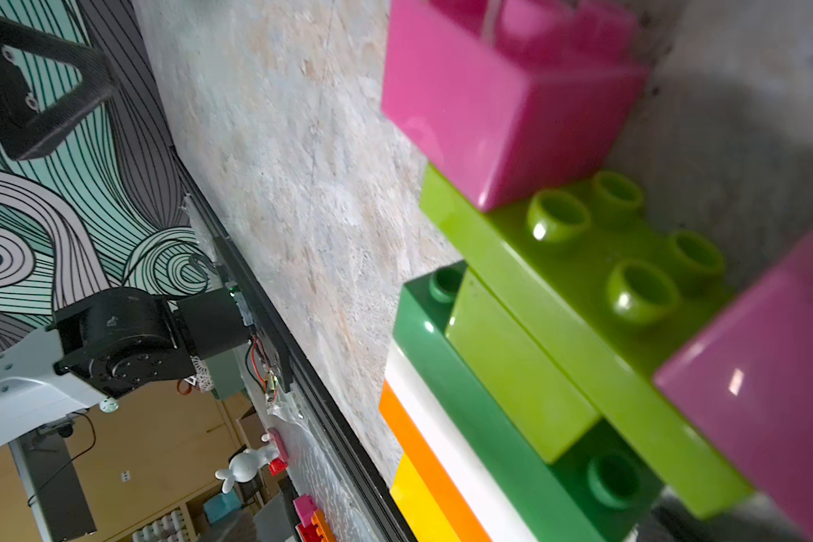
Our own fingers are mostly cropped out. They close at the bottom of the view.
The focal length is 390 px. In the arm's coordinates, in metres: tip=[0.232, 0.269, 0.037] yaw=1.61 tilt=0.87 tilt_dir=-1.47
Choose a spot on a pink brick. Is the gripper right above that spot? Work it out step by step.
Pink brick: at (513, 85)
Going straight down, the gripper lands at: (470, 509)
Offset right in the picture ≈ 0.007 m
Offset up in the picture ≈ 0.090 m
Picture right, in the arm's axes = (cos(yaw), sin(yaw)) = (cos(1.61), sin(1.61)) = (-0.039, 0.999)
Picture up, in the arm's axes = (-sin(yaw), cos(yaw)) = (-0.999, -0.039)
Move = offset right × picture right + offset up × picture up = 0.007 × (-0.039, 0.999) + 0.090 × (-0.999, -0.039) = (-0.090, 0.003) m
New position = tip + move = (0.232, 0.269) + (-0.090, 0.003) = (0.142, 0.272) m
Distance to move = √((-0.090)² + 0.003²) = 0.090 m
Lined up (within 0.02 m)? 0.090 ≥ 0.02, so no
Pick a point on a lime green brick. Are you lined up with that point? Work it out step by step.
Lime green brick: at (612, 292)
Going straight down, the gripper lands at: (470, 509)
Offset right in the picture ≈ 0.023 m
Offset up in the picture ≈ 0.066 m
Picture right, in the arm's axes = (cos(yaw), sin(yaw)) = (cos(1.61), sin(1.61)) = (-0.039, 0.999)
Picture up, in the arm's axes = (-sin(yaw), cos(yaw)) = (-0.999, -0.039)
Move = offset right × picture right + offset up × picture up = 0.023 × (-0.039, 0.999) + 0.066 × (-0.999, -0.039) = (-0.067, 0.020) m
New position = tip + move = (0.232, 0.269) + (-0.067, 0.020) = (0.165, 0.289) m
Distance to move = √((-0.067)² + 0.020²) = 0.070 m
Lined up (within 0.02 m)? 0.070 ≥ 0.02, so no
